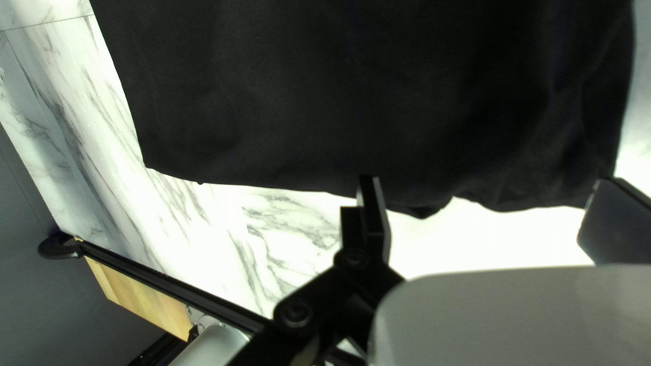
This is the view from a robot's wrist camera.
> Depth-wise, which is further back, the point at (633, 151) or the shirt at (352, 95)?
The shirt at (352, 95).
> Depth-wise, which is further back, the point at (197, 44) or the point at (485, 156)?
The point at (197, 44).
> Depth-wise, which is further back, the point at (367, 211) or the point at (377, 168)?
The point at (377, 168).
